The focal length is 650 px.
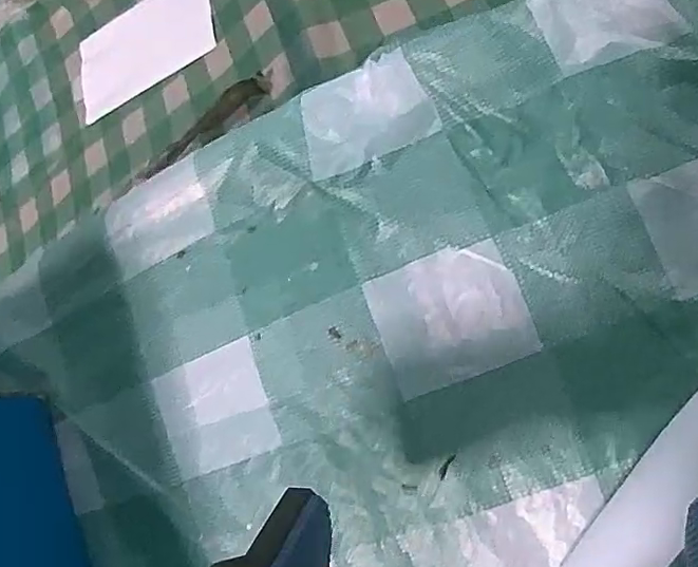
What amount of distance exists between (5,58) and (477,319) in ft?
2.756

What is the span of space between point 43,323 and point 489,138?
152 mm

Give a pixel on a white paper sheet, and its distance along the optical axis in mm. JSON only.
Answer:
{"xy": [150, 40], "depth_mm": 658}

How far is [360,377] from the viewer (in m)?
0.156

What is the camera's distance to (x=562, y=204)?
0.467 ft

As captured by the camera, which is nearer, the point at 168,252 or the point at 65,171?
the point at 168,252

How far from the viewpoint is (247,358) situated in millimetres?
169

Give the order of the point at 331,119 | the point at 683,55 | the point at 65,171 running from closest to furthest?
the point at 683,55, the point at 331,119, the point at 65,171

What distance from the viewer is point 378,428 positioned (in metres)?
0.153

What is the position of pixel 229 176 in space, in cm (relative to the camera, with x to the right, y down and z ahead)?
(-3.4, -2.9, 17.7)

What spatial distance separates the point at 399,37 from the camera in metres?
0.533

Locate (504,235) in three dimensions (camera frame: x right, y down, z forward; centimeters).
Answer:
(3.6, -1.1, 14.7)

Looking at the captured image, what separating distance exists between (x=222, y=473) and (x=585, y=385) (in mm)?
98

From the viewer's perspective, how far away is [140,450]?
18.0 centimetres

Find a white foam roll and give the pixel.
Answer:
(678, 494)

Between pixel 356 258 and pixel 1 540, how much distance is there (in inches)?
5.11

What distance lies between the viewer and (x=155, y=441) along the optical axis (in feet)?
0.583

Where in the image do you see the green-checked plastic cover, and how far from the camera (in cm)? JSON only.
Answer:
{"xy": [509, 209], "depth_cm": 14.7}

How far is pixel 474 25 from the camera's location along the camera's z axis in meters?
0.155

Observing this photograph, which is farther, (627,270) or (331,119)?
(331,119)
